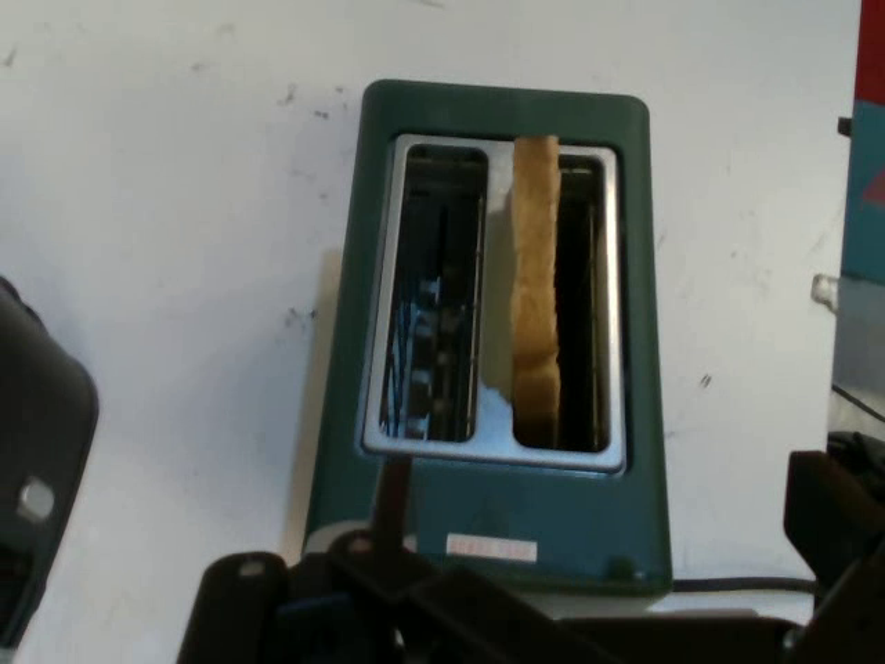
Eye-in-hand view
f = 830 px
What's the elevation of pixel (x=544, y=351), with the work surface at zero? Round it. 7 inches
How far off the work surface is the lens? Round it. 17 inches
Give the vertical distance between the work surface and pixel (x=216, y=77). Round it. 0 inches
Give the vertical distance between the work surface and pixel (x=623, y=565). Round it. 6 inches
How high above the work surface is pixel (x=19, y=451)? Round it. 3 inches
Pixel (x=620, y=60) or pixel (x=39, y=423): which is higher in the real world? Pixel (x=39, y=423)
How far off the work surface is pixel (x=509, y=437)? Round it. 6 inches
